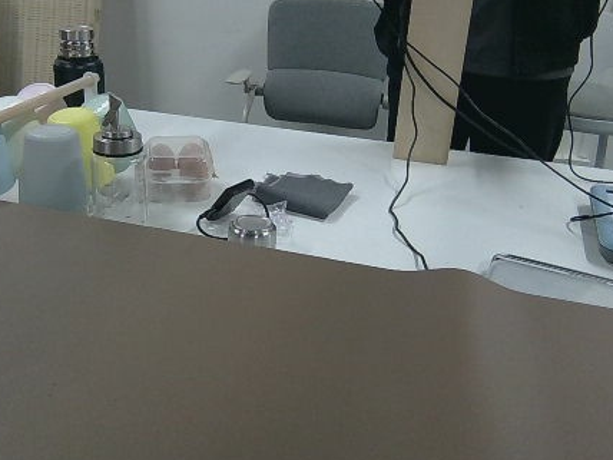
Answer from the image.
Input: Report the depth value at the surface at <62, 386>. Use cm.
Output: Around 42.1 cm.
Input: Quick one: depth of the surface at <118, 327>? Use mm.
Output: Its depth is about 482 mm.
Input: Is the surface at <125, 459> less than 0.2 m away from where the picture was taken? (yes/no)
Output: no
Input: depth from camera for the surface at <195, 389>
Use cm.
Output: It's roughly 43.0 cm from the lens.
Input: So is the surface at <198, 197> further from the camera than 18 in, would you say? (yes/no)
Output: yes
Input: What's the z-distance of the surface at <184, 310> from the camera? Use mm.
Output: About 510 mm.
